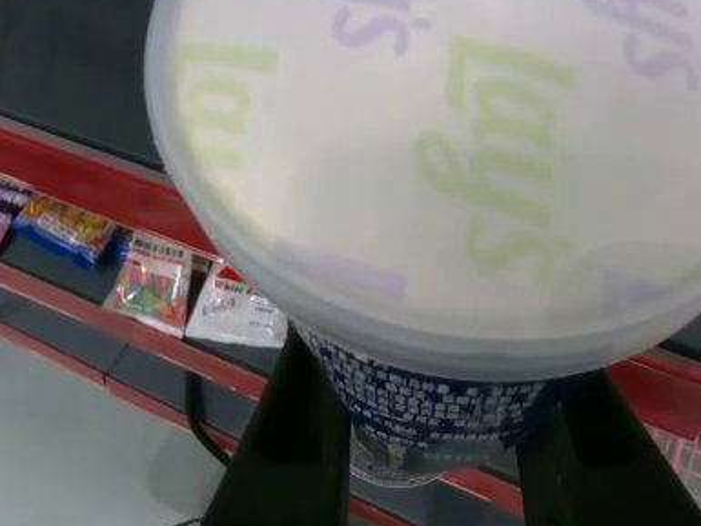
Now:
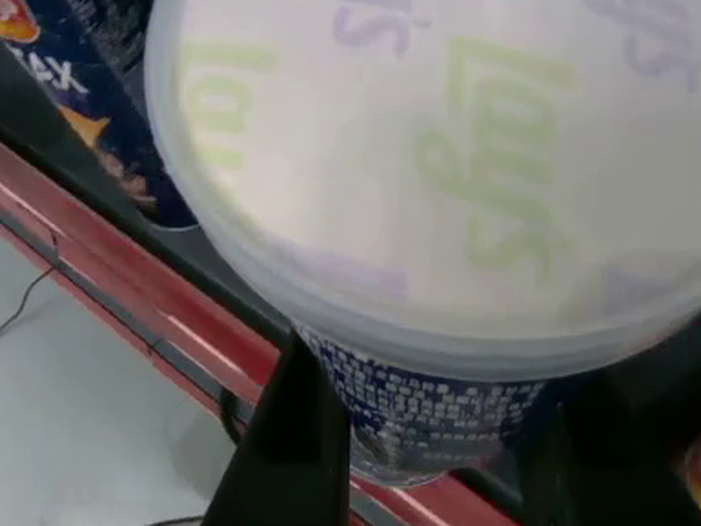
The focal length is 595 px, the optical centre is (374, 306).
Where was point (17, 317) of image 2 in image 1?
out of view
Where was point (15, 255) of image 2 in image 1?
out of view
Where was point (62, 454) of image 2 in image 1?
[32, 502]
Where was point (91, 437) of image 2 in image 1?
[60, 479]
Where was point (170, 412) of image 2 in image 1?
[138, 434]
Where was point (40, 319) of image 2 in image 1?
out of view
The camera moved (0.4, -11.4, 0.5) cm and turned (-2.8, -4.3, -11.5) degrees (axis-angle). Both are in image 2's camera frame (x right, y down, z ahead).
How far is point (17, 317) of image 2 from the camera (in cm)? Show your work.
Same point in image 1: out of view, so can't triangulate
Depth by eye ≈ 140.9 cm
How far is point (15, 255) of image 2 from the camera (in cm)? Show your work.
Same point in image 1: out of view, so can't triangulate
Depth by eye ≈ 145.4 cm
